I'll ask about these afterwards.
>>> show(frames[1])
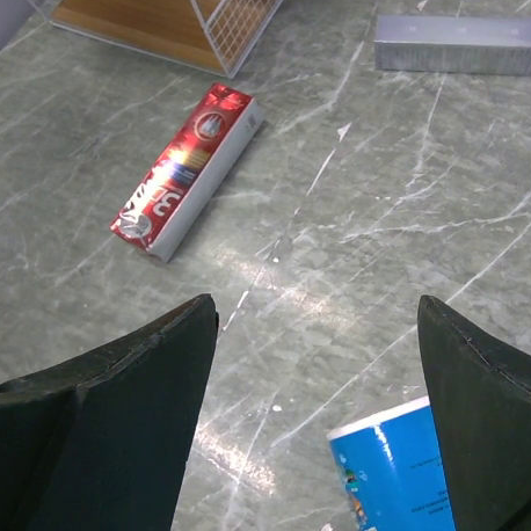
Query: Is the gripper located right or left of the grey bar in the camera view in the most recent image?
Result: left
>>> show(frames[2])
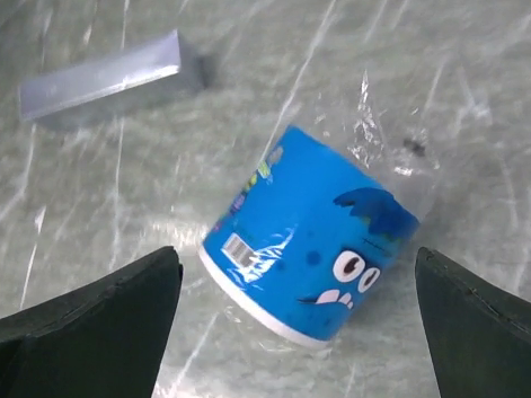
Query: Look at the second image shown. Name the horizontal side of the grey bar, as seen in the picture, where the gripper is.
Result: right
